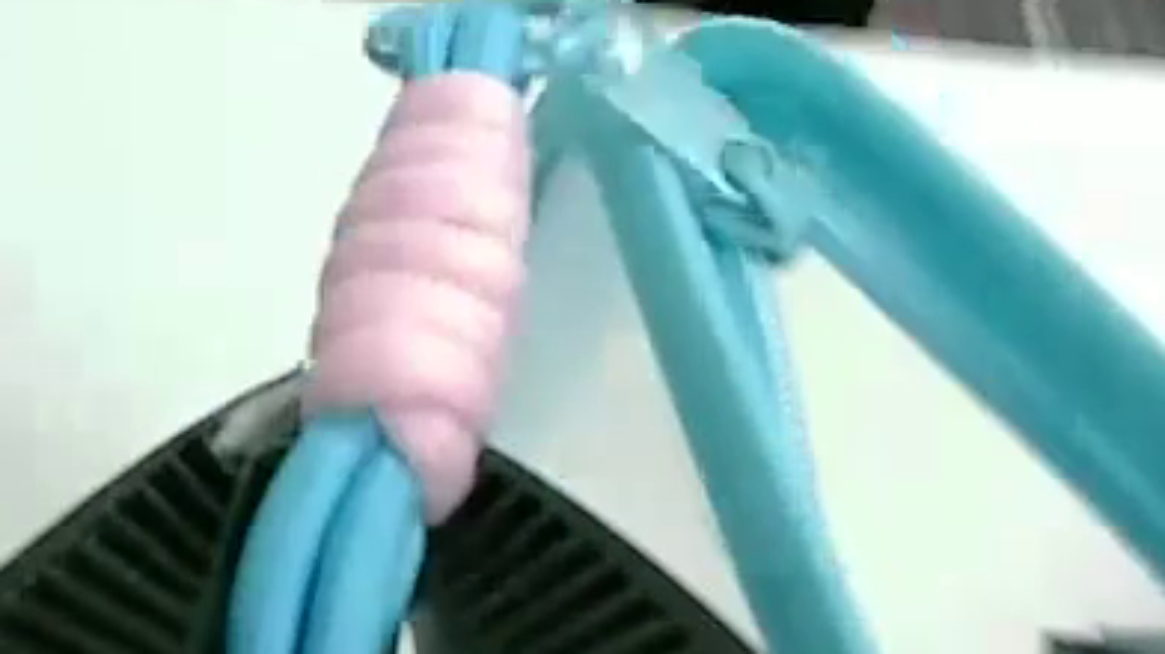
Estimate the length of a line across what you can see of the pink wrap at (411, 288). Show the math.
Physical size ≈ 1.8 cm
Opposite edges: (326, 269), (511, 311)
Size in pixels = √((511 - 326)² + (311 - 269)²) = 190 px
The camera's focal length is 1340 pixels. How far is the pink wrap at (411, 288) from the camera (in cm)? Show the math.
Distance = focal length × physical size / size in pixels = 1340 × 1.8 / 190 = 12.7 cm
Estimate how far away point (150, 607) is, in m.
0.10
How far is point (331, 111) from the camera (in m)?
0.54
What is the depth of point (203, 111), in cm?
53.6
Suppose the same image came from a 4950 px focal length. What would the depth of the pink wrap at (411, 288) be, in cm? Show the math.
Distance = focal length × physical size / size in pixels = 4950 × 1.8 / 190 = 46.9 cm
